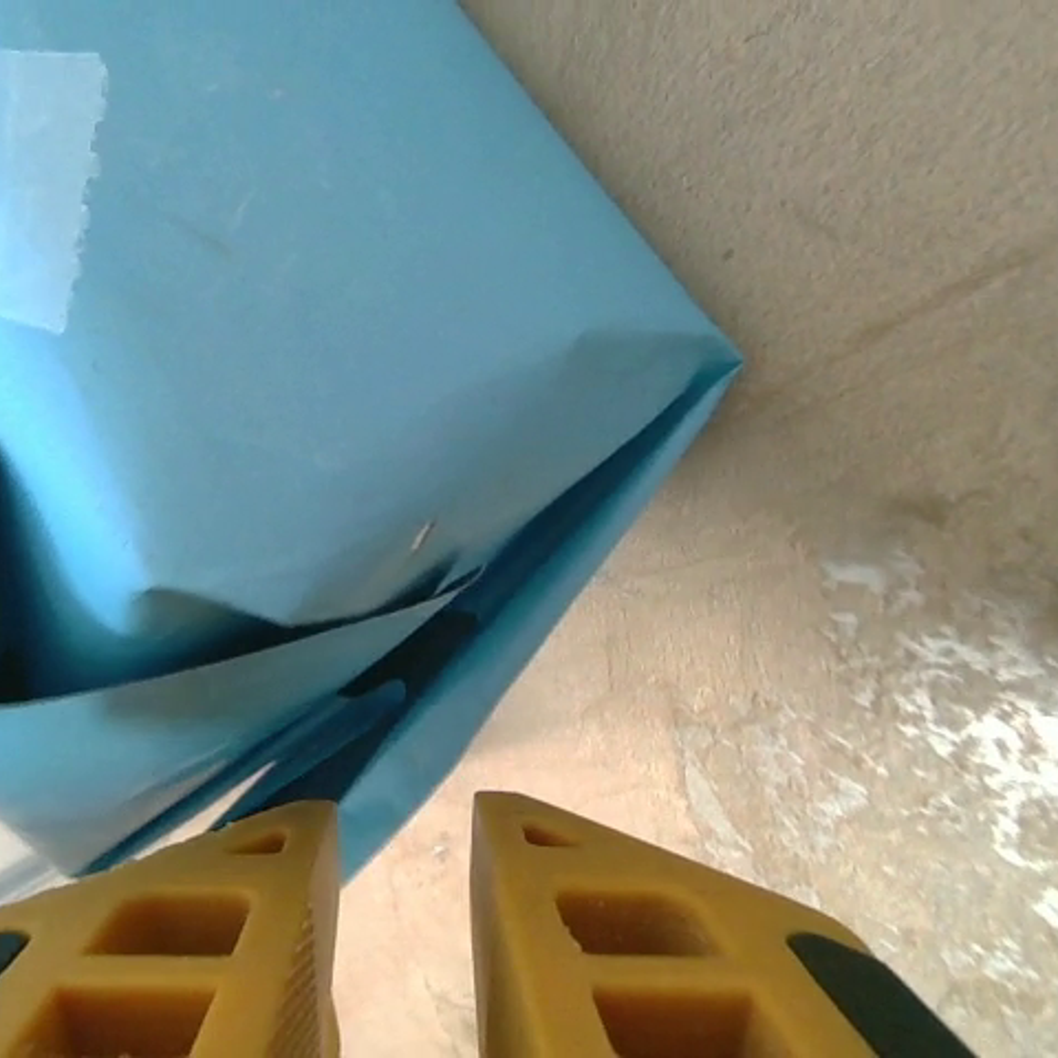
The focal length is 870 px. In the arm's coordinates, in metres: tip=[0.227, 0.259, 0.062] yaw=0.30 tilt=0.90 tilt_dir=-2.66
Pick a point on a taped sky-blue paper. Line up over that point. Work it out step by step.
Taped sky-blue paper: at (364, 287)
Going straight down, the gripper lands at: (698, 638)
Gap right in the picture: about -0.021 m
Gap up in the picture: about 0.053 m
Picture right, in the arm's axes = (cos(yaw), sin(yaw)) = (cos(0.30), sin(0.30)) = (0.955, 0.296)
Picture up, in the arm's axes = (-sin(yaw), cos(yaw)) = (-0.296, 0.955)
Move = gap right * picture right + gap up * picture up = -0.021 * (0.955, 0.296) + 0.053 * (-0.296, 0.955) = (-0.036, 0.044) m
Target = tip + move = (0.227, 0.259) + (-0.036, 0.044) = (0.191, 0.303) m
Length of the move = sqrt((-0.036)^2 + 0.044^2) = 0.057 m
Lined up before moving (within 0.02 m)? 0.057 >= 0.02, so no
